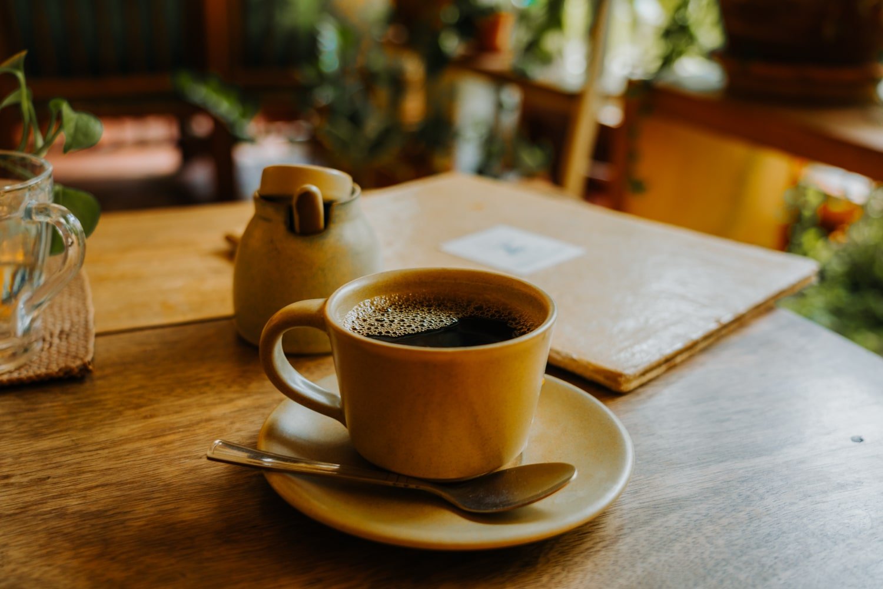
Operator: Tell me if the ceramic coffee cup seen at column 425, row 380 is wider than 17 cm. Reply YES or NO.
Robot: NO
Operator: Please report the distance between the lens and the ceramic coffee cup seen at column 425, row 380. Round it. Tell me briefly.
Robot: Maybe 42 cm.
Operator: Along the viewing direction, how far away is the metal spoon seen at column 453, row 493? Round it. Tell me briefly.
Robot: 43 cm or so.
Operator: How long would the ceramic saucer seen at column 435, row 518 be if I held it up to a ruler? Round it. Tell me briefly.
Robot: around 14 cm
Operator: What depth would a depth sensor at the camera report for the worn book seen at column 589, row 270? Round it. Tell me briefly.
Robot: Maybe 68 cm.
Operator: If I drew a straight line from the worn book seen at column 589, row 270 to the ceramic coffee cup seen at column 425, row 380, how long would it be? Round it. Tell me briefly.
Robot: 28 cm or so.
